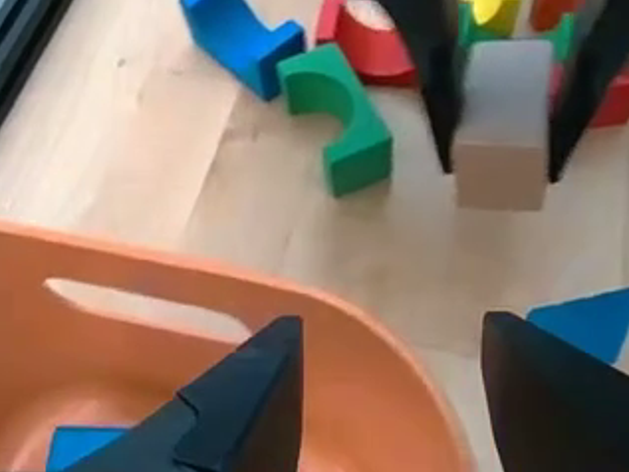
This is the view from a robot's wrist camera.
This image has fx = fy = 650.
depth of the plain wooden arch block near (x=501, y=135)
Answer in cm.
20.5 centimetres

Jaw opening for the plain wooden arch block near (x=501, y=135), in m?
0.027 metres

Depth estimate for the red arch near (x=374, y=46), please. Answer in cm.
31.5 centimetres

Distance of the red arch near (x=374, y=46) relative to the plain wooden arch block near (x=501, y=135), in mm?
131 millimetres

